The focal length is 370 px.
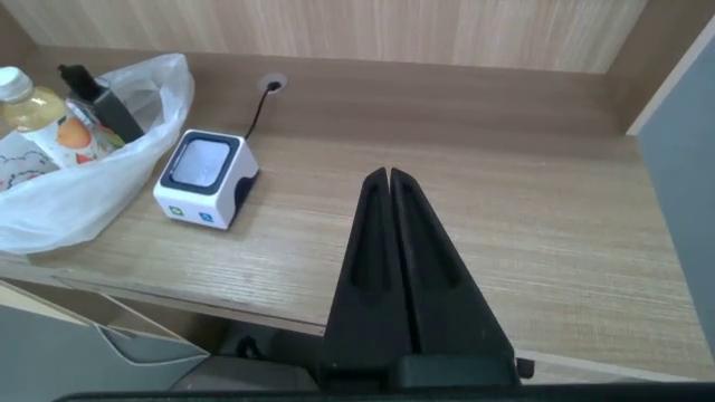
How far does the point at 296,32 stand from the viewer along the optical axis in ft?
2.081

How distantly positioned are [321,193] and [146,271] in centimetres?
23.3

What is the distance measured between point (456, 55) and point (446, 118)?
13.2 cm

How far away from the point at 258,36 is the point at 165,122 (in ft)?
0.788

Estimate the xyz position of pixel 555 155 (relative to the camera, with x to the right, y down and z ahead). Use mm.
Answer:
(274, -60, 499)

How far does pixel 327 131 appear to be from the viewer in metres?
0.560

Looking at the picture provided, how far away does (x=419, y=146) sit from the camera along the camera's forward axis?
0.526 metres

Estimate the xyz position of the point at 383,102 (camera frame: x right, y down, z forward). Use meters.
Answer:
(0.044, -0.158, 0.590)

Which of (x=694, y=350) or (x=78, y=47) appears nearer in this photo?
(x=694, y=350)

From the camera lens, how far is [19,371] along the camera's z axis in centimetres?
106.3

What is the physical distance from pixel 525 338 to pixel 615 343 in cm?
8.5

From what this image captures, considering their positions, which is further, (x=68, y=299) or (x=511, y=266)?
(x=68, y=299)

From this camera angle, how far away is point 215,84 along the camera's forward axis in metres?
0.650

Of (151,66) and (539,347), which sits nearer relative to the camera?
(539,347)

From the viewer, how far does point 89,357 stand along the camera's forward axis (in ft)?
3.502

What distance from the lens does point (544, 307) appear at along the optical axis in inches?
14.97

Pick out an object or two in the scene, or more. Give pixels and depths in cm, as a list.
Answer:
- scanner (206, 178): 44.8 cm

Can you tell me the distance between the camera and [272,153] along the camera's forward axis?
53.9cm
